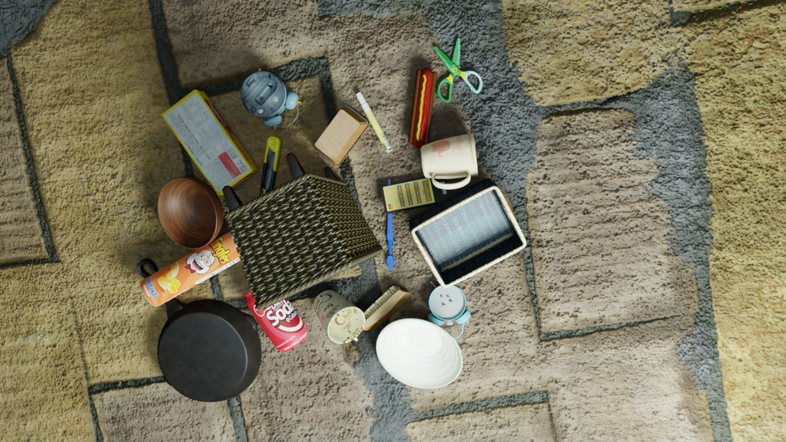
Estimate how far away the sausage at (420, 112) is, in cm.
110.8
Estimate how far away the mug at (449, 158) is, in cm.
108.6
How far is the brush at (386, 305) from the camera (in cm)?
115.7
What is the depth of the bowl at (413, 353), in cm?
113.9
